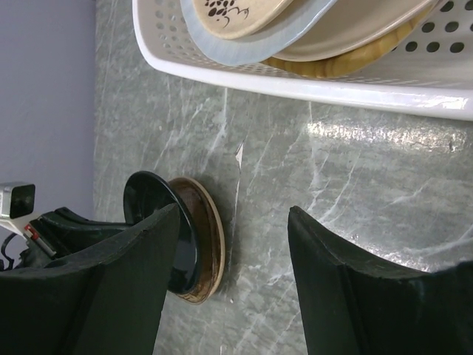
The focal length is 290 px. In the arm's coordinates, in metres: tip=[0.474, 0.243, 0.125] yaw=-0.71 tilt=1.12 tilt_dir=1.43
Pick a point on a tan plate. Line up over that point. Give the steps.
Tan plate: pixel (229, 18)
Going straight down, the gripper lands at: (341, 198)
Offset right in the picture ≈ -0.015 m
Offset up in the picture ≈ 0.108 m
Picture right, in the arm's axes = (cos(yaw), sin(yaw)) = (cos(-0.71), sin(-0.71)) = (0.758, -0.652)
Picture up, in the arm's axes = (-sin(yaw), cos(yaw)) = (0.652, 0.758)
Move = offset right × picture right + offset up × picture up = -0.015 × (0.758, -0.652) + 0.108 × (0.652, 0.758) = (0.059, 0.092) m
Target = tip + move = (0.474, 0.243) + (0.059, 0.092) = (0.533, 0.335) m
Length of the move = √(0.059² + 0.092²) = 0.109 m
Already lined up (within 0.02 m)? 0.109 ≥ 0.02, so no
